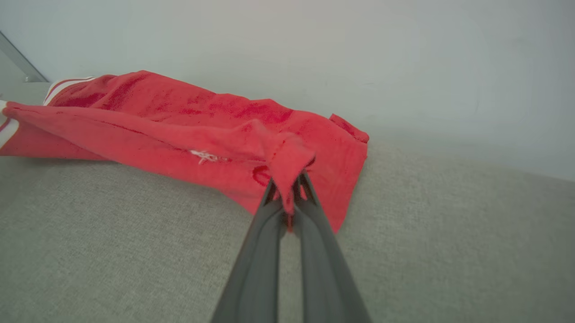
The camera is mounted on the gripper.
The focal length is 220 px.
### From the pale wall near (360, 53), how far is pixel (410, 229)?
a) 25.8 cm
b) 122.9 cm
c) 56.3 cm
a

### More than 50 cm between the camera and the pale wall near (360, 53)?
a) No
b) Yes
a

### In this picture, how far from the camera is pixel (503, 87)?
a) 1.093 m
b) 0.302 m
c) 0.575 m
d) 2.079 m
b

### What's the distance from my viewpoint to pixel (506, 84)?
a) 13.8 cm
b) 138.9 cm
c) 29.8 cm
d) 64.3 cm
c

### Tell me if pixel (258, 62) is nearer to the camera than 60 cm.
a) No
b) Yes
b

